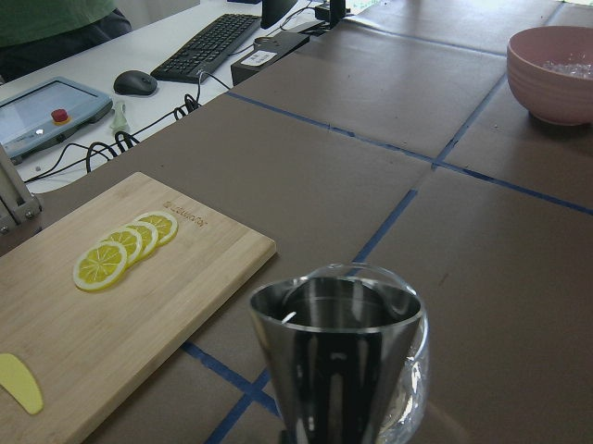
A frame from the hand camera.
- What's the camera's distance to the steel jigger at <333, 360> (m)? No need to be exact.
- approximately 0.19 m
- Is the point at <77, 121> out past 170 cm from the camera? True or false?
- false
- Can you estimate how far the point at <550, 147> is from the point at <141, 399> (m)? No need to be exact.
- approximately 0.60 m
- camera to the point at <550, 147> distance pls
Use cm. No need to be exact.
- approximately 60 cm
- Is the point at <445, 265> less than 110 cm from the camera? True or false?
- true
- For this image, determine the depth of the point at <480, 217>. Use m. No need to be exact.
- approximately 0.51 m
